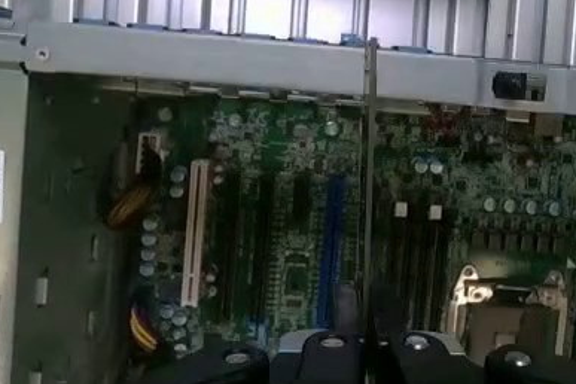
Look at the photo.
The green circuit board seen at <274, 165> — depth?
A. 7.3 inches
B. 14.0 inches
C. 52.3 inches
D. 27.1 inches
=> B. 14.0 inches
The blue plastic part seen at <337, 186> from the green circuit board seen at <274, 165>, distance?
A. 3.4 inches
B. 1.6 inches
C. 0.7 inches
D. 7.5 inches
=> B. 1.6 inches
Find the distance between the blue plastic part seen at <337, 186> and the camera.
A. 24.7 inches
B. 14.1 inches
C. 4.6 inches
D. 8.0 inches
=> B. 14.1 inches
